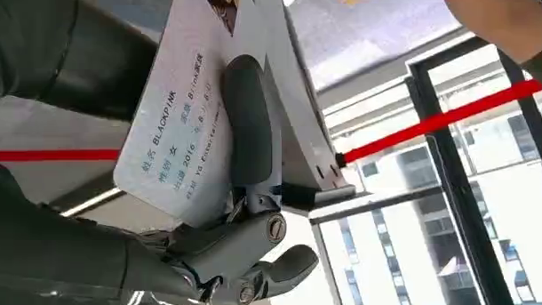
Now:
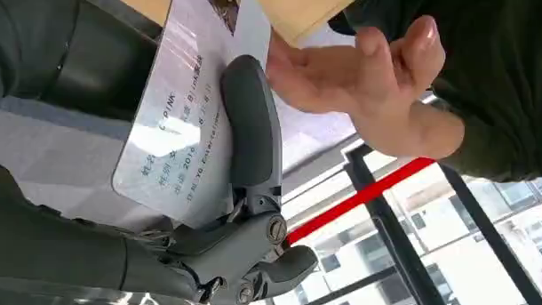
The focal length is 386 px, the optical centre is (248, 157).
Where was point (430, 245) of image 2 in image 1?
[479, 167]
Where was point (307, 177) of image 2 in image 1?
[362, 88]
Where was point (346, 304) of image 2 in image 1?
[379, 210]
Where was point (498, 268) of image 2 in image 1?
out of view
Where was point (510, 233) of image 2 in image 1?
out of view
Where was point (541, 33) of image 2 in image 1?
out of view
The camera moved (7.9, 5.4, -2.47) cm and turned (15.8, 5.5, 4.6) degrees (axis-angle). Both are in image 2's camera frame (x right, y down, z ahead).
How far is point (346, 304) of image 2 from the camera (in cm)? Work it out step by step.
Match in image 1: (379, 210)
Lens distortion: small
Without the rotation = (379, 210) rotated by (-15.8, -5.5, -4.6) degrees = (355, 312)
Parallax in x = 355 - 346 = 9 px, too small to triangulate
Depth ≈ 317.5 cm
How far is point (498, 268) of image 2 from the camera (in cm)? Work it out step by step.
Match in image 1: out of view, so can't triangulate
Depth ≈ 263.3 cm
